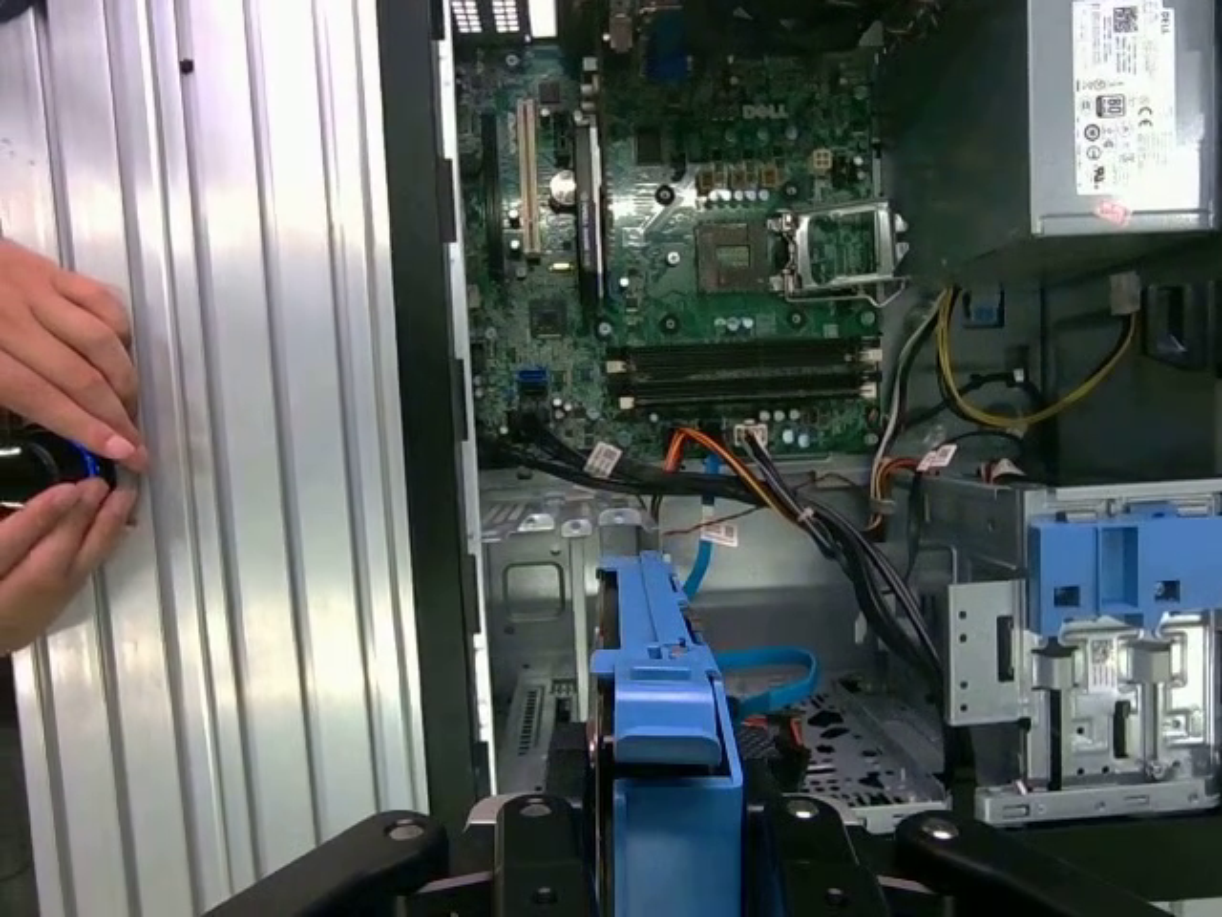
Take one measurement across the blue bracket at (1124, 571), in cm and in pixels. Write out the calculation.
Real size ≈ 4.6 cm
Opposite edges: (1122, 515), (1127, 622)
Size in pixels = √((1127 - 1122)² + (622 - 515)²) = 107 px
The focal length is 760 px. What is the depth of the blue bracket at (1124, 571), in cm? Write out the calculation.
Depth = focal length · real size / size in pixels = 760 · 4.6 / 107 = 32.7 cm
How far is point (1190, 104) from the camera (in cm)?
30.8
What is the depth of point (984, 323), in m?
0.466
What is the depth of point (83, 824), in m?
0.469
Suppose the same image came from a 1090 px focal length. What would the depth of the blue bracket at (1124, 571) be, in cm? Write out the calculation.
Depth = focal length · real size / size in pixels = 1090 · 4.6 / 107 = 46.9 cm
